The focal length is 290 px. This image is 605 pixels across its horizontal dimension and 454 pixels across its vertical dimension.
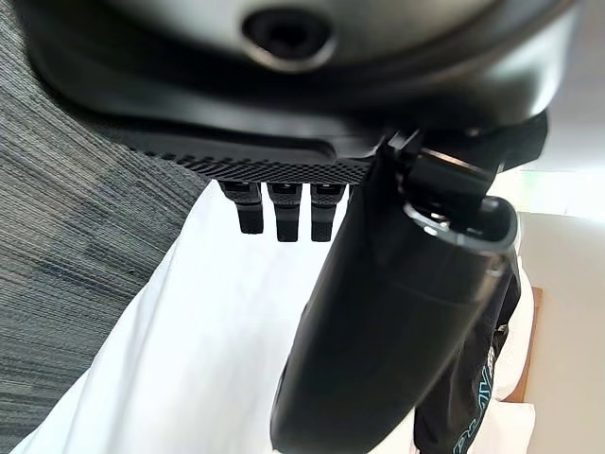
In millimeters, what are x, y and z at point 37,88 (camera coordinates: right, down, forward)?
(-533, -286, 538)

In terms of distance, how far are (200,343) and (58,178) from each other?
559 millimetres

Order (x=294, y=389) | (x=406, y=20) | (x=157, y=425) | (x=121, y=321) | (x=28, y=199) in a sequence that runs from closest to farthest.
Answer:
(x=406, y=20), (x=294, y=389), (x=157, y=425), (x=121, y=321), (x=28, y=199)

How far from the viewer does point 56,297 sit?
0.621m

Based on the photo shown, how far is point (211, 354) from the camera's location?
0.934 ft

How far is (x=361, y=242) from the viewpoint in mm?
68

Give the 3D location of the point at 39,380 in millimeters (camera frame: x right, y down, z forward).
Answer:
(-611, 314, 621)

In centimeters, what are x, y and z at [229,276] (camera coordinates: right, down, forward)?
(-9.6, 4.3, 31.5)

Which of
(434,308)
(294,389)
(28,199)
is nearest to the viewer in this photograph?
(434,308)

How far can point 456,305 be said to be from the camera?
0.208 feet

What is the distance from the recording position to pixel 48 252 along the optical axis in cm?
59.7

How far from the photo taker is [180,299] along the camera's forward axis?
0.313m

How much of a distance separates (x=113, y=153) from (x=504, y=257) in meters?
0.809

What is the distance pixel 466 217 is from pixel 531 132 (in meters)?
0.023

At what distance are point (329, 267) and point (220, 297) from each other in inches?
10.18

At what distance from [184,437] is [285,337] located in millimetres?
125

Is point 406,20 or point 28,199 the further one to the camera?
point 28,199

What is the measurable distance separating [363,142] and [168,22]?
3.8 centimetres

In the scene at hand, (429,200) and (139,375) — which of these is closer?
(429,200)

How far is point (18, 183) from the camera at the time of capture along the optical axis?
0.539 metres

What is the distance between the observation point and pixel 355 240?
69 mm

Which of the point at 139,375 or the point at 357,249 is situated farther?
the point at 139,375

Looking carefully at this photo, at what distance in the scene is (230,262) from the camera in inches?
12.68
